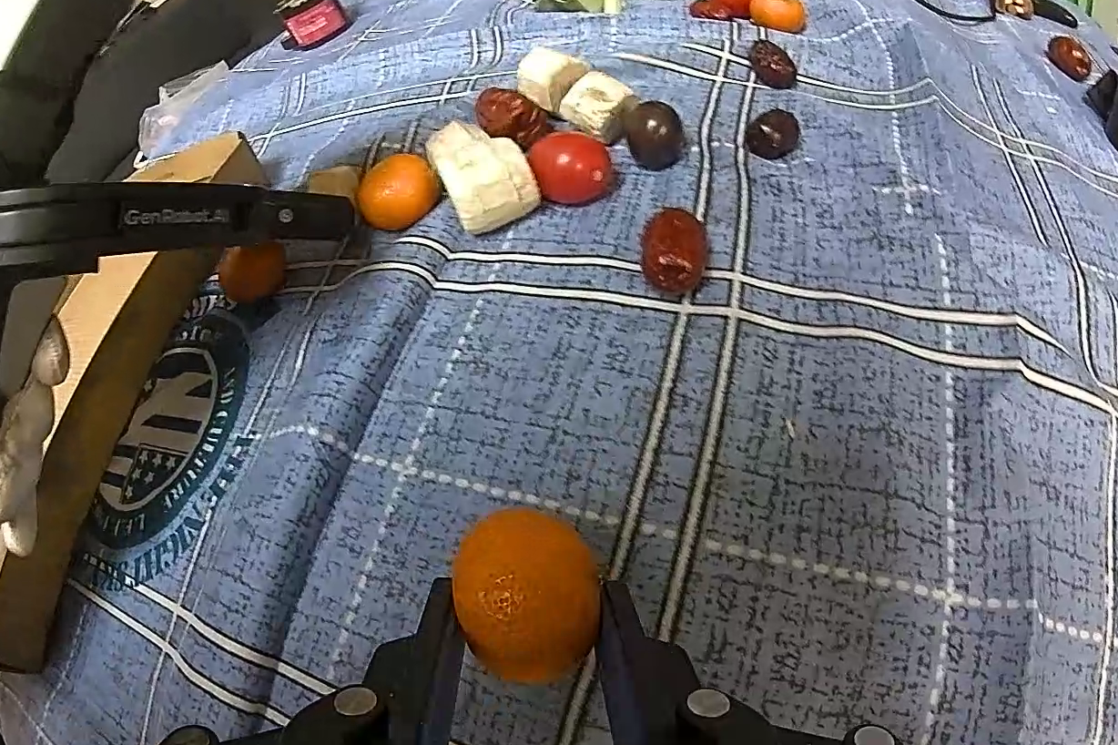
Need depth of the orange tangerine at pixel x=526, y=608 from the camera. (in mm) A rough figure will do. Number only.
98
Judging by the image, how wide do you think the orange tangerine at pixel x=526, y=608 is, in mm? A rough figure will do. Number only.
28
Distance from the orange tangerine at pixel x=526, y=608 to the blue plaid tablecloth at pixel x=851, y=413, in mm? A rough figure will do. Number only.
105
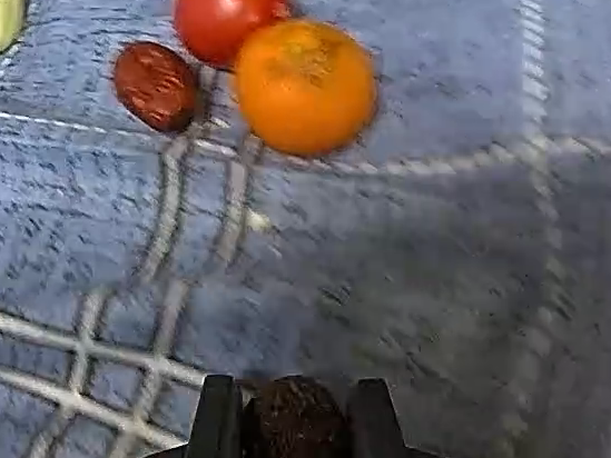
Need depth of the tomato at pixel x=226, y=11 from the camera. (in mm) A rough figure will do. Number only.
163
Judging by the image, how wide do you think the red date at pixel x=156, y=87 is, in mm? A rough figure will do. Number only.
19
Distance from the red date at pixel x=156, y=87 to the tomato at pixel x=226, y=11, in mm? A rough figure will do. Number only.
26
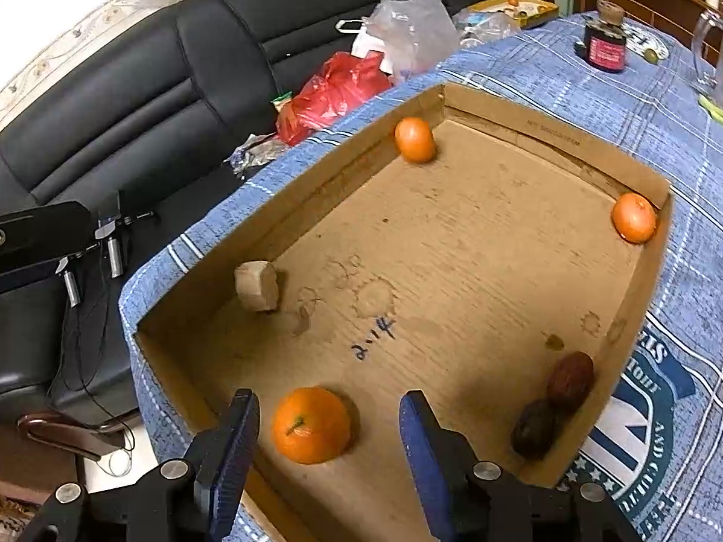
Need depth of the pale chunk at pixel x=257, y=285 from the camera. (in mm) A rough figure will do. Number only.
202
Judging by the image, how wide do you think the pale chunk at pixel x=257, y=285 is, in mm? A rough figure will do. Number only.
25
Distance from the shallow cardboard box at pixel x=544, y=133 to the pale chunk at pixel x=257, y=285, in mm? A rough figure will do. Number only.
231
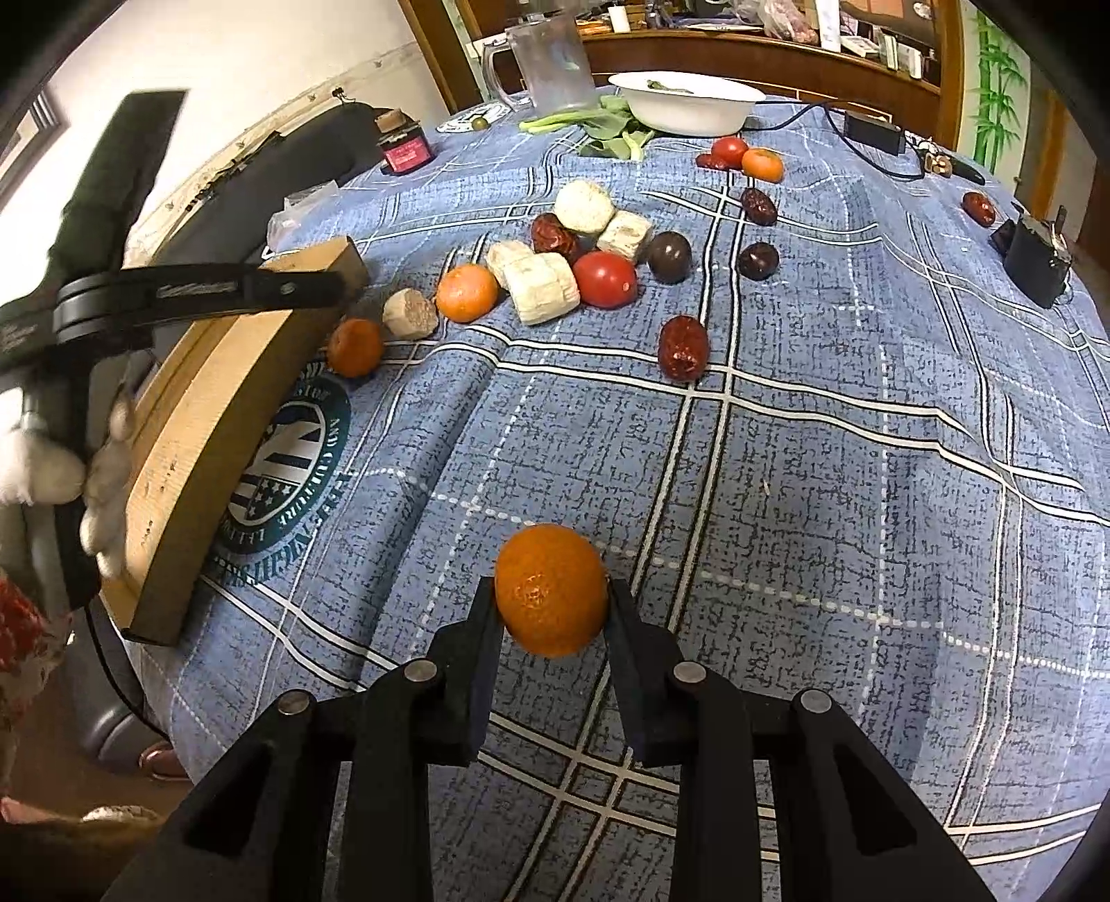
Need depth of the orange mandarin at pixel x=552, y=601 from the camera. (in mm) A rough figure will do. Number only.
97
Judging by the image, how wide do you think the orange mandarin at pixel x=552, y=601 is, in mm? A rough figure will do. Number only.
28
Distance from the box at pixel x=229, y=410 to the beige root chunk at pixel x=411, y=313, in mm? A rough figure will do. Number only.
121
